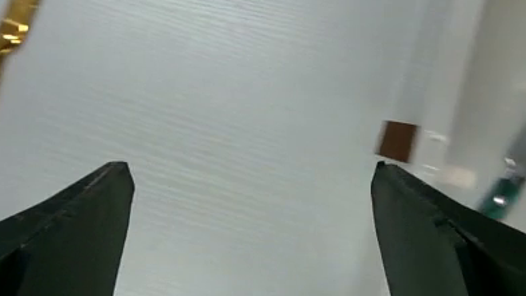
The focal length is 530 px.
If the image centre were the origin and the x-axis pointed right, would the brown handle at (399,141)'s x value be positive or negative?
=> positive
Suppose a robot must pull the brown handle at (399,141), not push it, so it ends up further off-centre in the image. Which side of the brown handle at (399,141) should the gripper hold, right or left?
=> right
